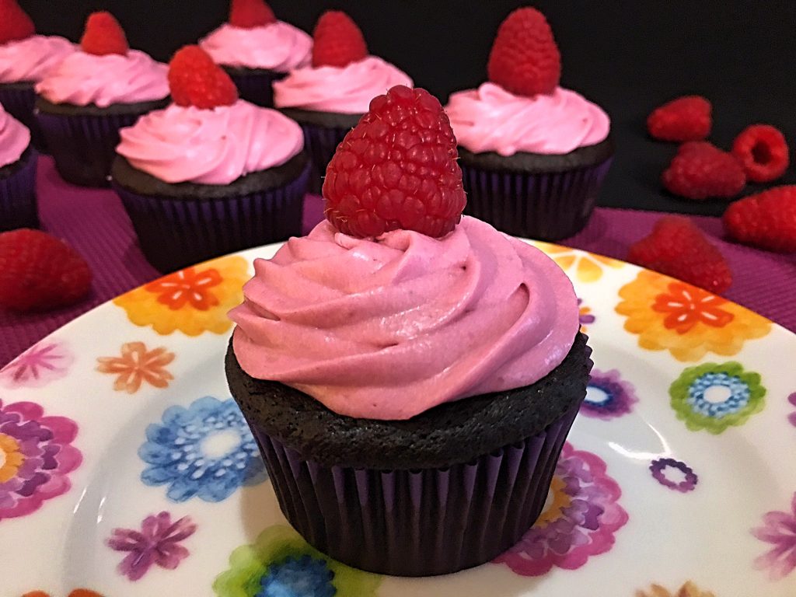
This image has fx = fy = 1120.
* **camera depth of the pink frosting swirl @ 403,319:** 211 millimetres.
* **pixel 426,346 camera range:** 207 millimetres.
* **dist the cupcake @ 409,361 to the fresh raspberry @ 396,169:** 38 millimetres.
* **measured depth of the cupcake @ 409,361:** 206 millimetres.
* **distance pixel 426,346 to the pink frosting swirl @ 403,319:** 8 millimetres.
* **the cupcake wrapper @ 418,504 to pixel 372,155 straight line:** 69 millimetres.
